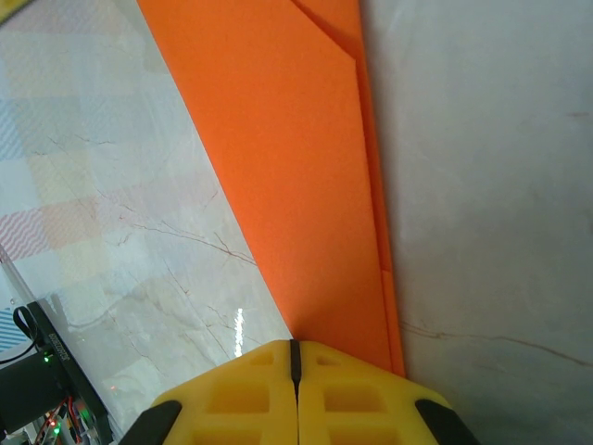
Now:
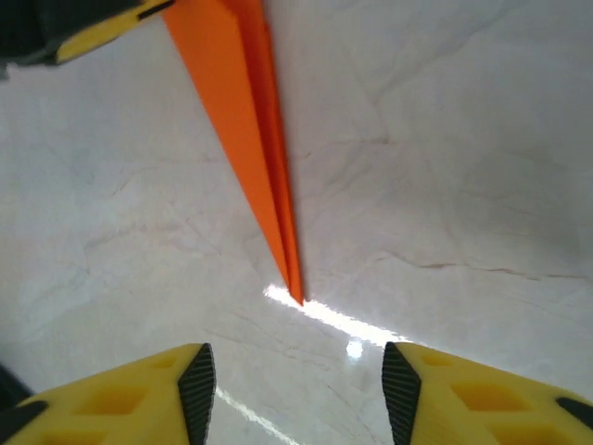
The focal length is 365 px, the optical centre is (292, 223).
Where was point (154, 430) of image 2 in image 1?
on the gripper
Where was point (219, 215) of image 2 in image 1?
[252, 344]
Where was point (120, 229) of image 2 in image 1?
[133, 290]
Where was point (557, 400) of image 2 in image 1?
on the gripper
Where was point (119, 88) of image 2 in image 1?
[93, 88]
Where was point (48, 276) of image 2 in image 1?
[82, 301]
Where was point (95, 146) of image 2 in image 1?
[87, 171]
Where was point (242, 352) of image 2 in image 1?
out of view
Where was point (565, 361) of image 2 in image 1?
out of view
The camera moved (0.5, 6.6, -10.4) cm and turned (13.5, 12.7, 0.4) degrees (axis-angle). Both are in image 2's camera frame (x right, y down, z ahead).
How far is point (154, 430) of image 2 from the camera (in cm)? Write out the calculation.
In image 1: it moves with the camera, so can't triangulate
Depth ≈ 5.8 cm
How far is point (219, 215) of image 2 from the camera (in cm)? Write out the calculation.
In image 1: (252, 344)
Lens distortion: small
With the camera's turn undone = (252, 344) rotated by (-13.5, -12.7, -0.4) degrees = (157, 461)
Parallax in y = 461 − 215 = 246 px
Pixels from centre = 461 − 223 = 238 px
Depth = (focal length × move down − pixels from centre × move ahead) / parallax = (365 × 6.6 − 238 × (-10.4)) / 246 = (2409 − (-2475.2)) / 246 = 4884.2 / 246 = 19.9 cm
